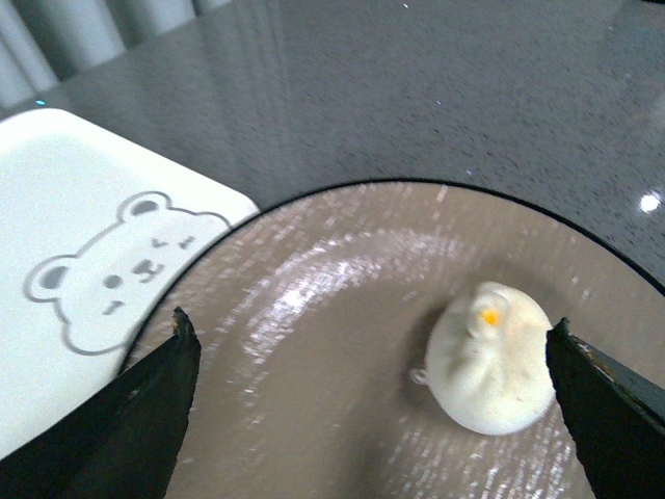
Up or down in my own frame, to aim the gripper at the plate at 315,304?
down
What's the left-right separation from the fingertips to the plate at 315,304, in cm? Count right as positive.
-1.7
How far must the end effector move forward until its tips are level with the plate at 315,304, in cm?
8.0
